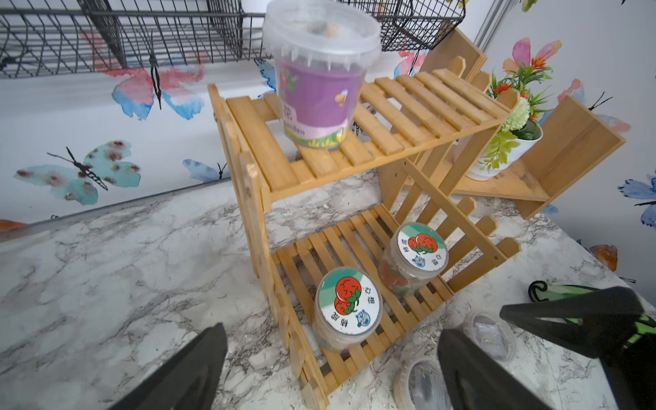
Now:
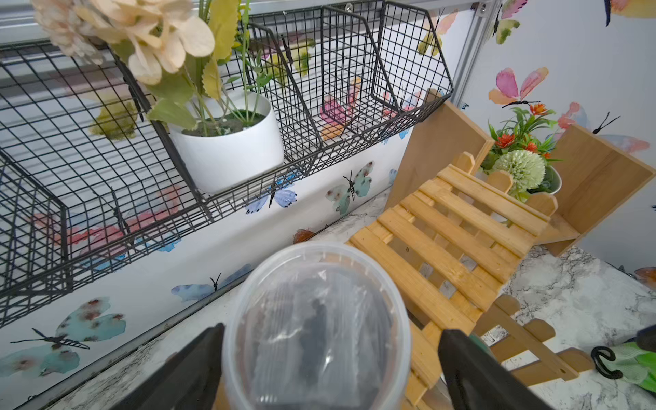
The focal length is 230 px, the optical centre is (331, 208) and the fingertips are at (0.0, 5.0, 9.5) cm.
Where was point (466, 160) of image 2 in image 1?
[458, 63]
